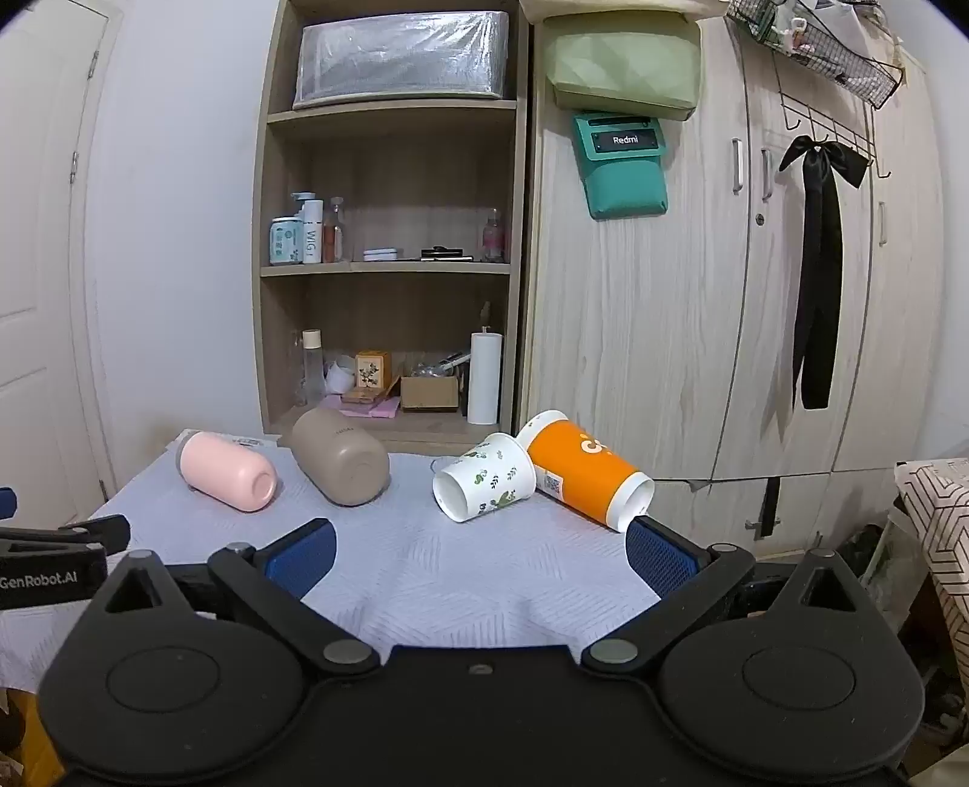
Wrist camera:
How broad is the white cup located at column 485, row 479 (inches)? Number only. 2.4
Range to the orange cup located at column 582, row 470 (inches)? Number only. 16.7
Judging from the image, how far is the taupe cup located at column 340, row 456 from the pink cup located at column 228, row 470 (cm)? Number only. 11.7
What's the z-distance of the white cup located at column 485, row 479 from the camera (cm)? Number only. 41.1
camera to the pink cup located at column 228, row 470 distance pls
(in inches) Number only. 15.3
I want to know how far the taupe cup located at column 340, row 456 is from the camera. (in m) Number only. 0.405
